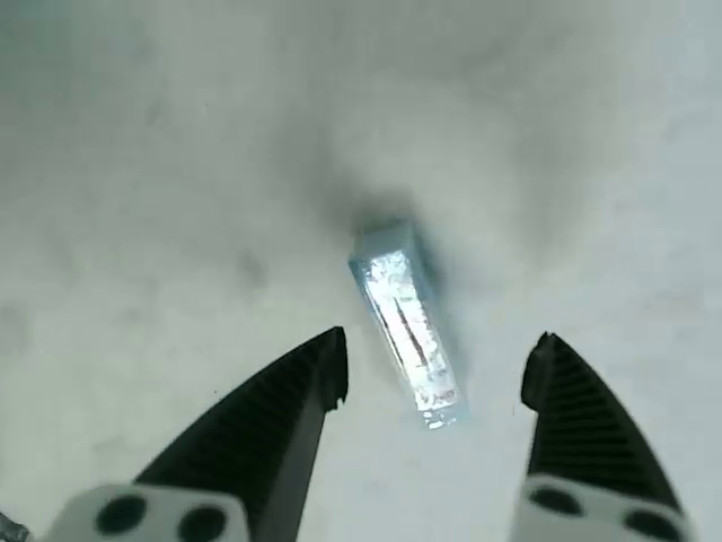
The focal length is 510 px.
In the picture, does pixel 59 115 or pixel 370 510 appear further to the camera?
pixel 370 510

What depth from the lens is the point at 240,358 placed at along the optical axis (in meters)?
0.164

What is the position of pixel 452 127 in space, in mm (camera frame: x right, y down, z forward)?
(21, -37, 129)

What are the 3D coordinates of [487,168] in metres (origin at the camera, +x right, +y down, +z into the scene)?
(0.030, -0.026, 0.131)

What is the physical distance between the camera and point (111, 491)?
7.5cm

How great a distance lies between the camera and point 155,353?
16.5 cm

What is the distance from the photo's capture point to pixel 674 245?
139 mm

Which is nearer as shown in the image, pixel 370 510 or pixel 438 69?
pixel 438 69

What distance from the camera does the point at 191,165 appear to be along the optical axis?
5.44 inches

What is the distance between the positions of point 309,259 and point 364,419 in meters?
0.061

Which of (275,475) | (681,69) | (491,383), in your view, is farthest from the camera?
(491,383)

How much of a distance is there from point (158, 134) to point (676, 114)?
5.17 inches

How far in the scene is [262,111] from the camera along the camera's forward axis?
0.131m

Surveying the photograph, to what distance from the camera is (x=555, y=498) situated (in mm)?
78

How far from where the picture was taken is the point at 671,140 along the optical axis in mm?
127

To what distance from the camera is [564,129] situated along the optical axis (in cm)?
12.7

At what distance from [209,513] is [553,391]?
0.071m

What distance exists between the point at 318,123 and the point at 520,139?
5.2cm

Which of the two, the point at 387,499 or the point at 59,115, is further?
the point at 387,499

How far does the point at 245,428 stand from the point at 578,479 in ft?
0.193

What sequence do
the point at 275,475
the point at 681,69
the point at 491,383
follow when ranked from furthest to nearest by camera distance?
the point at 491,383 → the point at 681,69 → the point at 275,475

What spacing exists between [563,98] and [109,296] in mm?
141

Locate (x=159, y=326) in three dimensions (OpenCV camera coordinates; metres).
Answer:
(-0.067, 0.018, 0.161)
